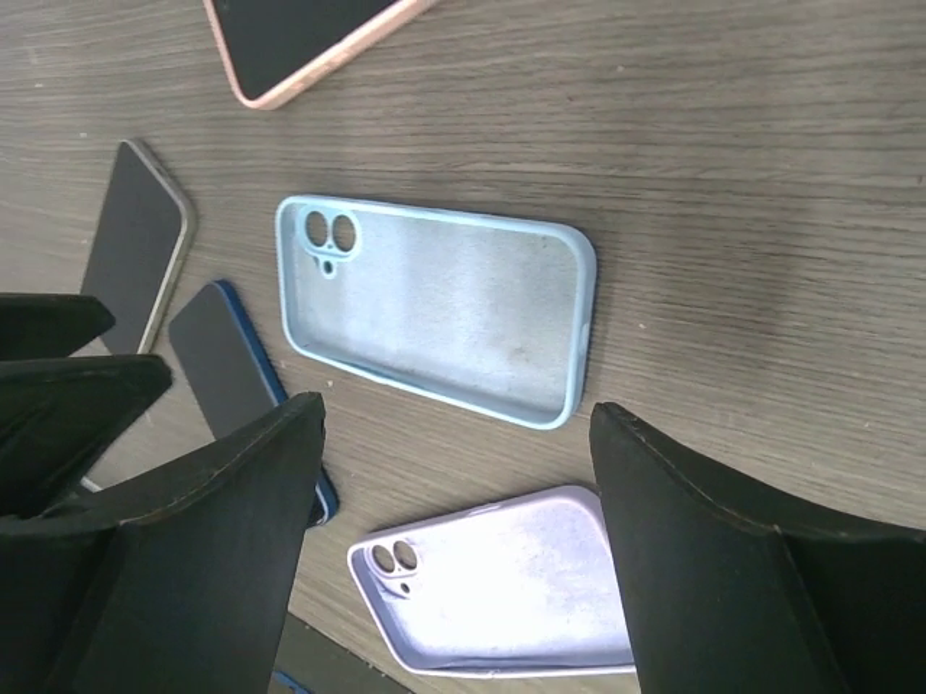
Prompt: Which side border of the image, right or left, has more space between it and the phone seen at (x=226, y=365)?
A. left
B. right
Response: B. right

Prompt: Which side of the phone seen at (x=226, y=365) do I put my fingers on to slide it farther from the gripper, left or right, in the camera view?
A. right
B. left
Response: A. right

